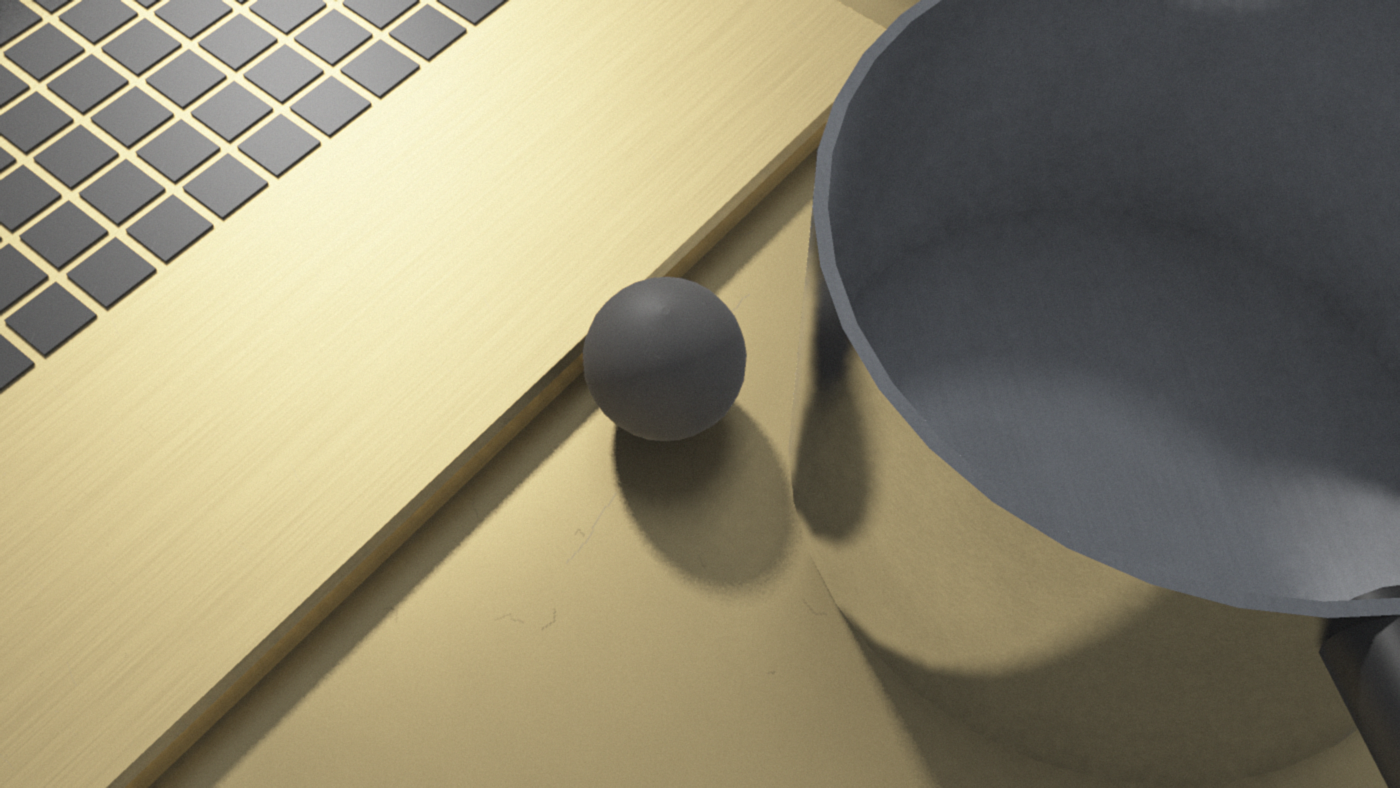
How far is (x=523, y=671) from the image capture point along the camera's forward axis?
0.346 metres

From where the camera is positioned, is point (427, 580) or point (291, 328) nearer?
point (427, 580)

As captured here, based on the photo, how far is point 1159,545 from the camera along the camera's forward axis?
14.30 inches

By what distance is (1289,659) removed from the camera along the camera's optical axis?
270 millimetres

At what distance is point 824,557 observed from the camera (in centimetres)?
35.2

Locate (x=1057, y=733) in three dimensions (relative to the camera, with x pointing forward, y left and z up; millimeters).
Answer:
(321, -76, -72)

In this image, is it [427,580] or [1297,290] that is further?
[1297,290]

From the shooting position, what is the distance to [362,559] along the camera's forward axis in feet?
1.143

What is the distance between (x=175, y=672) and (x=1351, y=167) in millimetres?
302

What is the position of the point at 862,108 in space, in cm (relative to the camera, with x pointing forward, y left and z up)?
(32.8, -3.5, 6.2)

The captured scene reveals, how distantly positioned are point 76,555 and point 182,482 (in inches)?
1.11

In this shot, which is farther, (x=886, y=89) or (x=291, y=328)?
(x=291, y=328)

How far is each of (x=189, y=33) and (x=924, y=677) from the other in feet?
0.900

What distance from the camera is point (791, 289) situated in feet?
1.333

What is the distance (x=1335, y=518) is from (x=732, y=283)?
0.162 m

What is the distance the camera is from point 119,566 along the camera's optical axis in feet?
1.128

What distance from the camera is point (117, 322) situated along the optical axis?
1.246 feet
